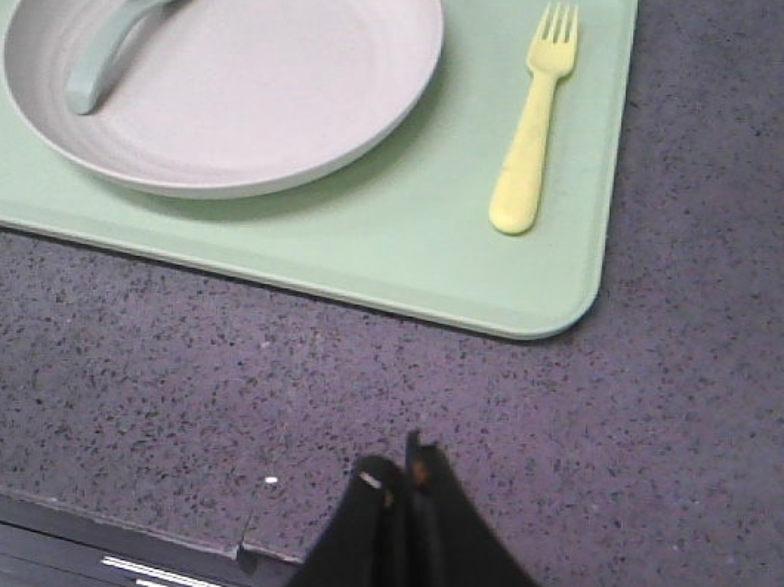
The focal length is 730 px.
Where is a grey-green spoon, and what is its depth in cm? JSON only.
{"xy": [122, 39], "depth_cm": 39.1}
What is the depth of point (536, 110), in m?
0.382
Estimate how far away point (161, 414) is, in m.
0.303
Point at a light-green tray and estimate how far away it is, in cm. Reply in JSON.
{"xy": [363, 259], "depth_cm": 34.1}
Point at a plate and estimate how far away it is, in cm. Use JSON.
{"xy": [238, 83], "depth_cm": 39.9}
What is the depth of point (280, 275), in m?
0.329
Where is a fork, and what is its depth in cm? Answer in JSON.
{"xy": [530, 119], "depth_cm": 37.9}
